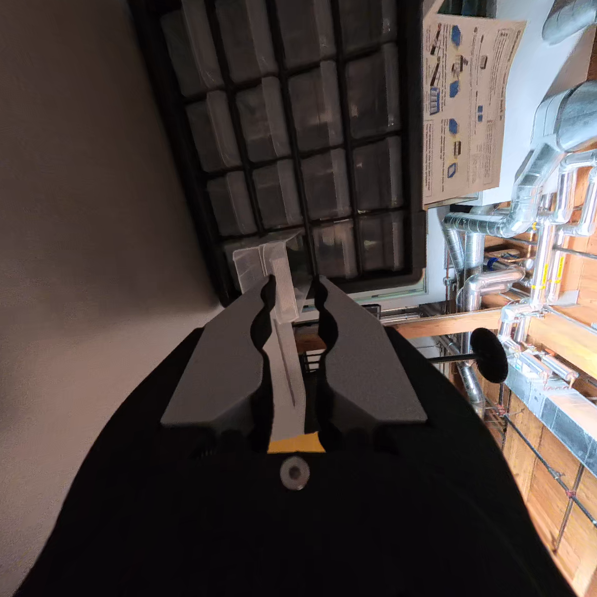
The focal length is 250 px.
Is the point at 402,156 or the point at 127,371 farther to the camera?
the point at 402,156

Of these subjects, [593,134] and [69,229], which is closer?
[69,229]

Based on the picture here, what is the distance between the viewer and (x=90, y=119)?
14.6 centimetres

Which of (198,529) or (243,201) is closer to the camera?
(198,529)

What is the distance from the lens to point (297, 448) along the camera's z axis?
1.035 ft

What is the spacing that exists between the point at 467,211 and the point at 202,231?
3.873 m

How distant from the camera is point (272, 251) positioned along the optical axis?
0.162 meters

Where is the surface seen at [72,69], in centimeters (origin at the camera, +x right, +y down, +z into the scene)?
(-12.5, -12.7, 13.9)

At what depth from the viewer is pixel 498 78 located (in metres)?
0.492

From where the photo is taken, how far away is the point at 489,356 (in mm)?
1834

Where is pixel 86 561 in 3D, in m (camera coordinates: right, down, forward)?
(-0.034, 0.042, 0.040)

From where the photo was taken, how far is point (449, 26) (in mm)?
411

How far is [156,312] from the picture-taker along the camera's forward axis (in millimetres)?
178

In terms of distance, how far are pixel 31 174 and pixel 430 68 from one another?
0.564m

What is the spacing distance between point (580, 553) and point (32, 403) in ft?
16.829

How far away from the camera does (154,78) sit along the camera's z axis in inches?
7.97

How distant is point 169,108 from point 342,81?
14.3 cm
